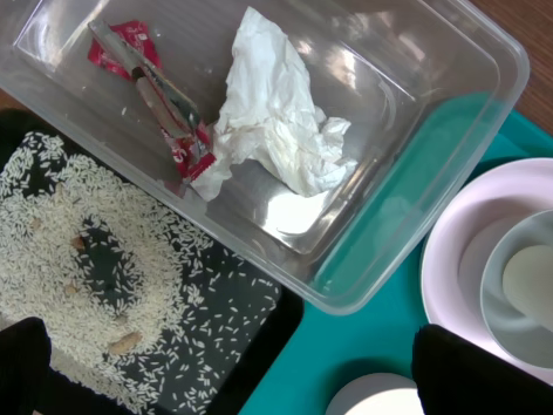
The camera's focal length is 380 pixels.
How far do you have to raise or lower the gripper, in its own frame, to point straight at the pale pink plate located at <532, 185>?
down 5.0 cm
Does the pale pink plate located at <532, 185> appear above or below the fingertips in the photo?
above
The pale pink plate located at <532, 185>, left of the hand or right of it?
right
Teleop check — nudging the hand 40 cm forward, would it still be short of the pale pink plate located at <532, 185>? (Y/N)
N
